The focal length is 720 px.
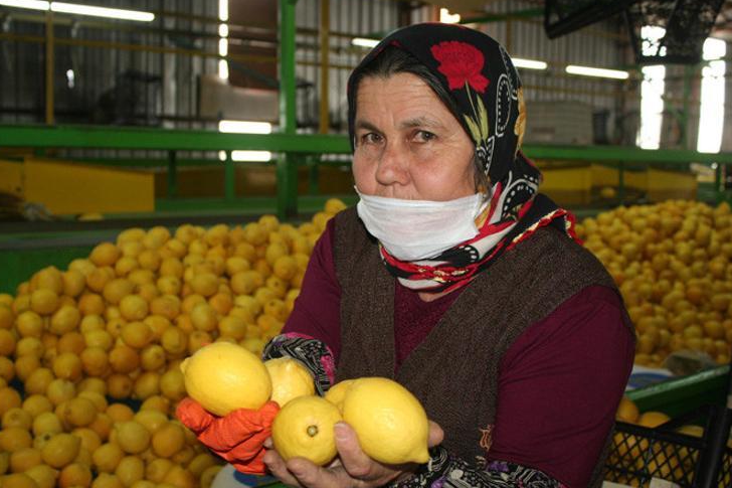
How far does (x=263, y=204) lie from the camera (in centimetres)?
591

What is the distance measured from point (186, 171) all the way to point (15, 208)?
5.67 m

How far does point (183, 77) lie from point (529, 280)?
51.5 feet

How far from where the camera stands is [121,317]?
2731 mm

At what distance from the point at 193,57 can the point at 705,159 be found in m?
12.9

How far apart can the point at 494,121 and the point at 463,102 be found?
0.09 meters

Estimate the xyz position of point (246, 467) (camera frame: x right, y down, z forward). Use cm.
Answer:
(-20, 37, 119)

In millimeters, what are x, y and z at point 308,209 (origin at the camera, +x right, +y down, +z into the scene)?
(-409, -242, 5081)

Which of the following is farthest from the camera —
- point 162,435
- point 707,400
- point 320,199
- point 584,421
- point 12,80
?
point 12,80

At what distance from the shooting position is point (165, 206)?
5.64 m

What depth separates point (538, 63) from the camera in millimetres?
12526

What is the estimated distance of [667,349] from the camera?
11.5 ft

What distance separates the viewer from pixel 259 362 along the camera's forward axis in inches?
45.3

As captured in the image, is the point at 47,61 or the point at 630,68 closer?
the point at 47,61

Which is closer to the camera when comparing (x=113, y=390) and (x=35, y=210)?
(x=113, y=390)

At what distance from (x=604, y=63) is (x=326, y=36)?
17.8 metres

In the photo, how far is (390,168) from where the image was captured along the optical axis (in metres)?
1.33

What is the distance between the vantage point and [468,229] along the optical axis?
4.47 feet

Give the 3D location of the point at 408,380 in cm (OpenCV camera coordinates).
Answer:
(9, 28, 146)

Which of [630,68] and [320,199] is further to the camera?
[630,68]

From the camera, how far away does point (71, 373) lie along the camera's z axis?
2484 mm

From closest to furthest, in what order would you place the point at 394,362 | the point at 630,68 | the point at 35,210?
the point at 394,362
the point at 35,210
the point at 630,68

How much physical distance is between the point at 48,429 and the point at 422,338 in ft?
4.44
